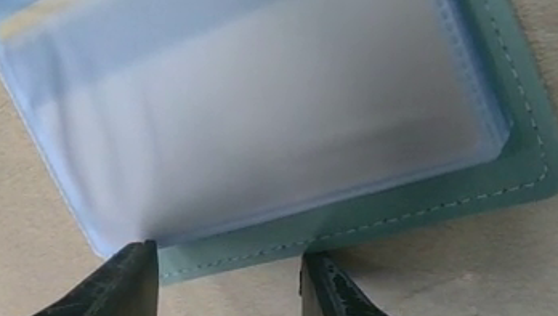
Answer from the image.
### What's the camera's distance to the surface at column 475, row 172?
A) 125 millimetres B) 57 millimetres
A

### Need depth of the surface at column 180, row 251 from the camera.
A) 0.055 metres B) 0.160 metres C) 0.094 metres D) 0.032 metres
B

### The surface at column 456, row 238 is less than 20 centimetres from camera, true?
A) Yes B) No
A

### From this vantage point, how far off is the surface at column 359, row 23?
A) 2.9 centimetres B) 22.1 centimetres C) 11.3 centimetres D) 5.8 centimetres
C

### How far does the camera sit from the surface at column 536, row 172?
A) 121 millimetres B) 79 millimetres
A

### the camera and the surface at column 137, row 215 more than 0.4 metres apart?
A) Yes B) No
B

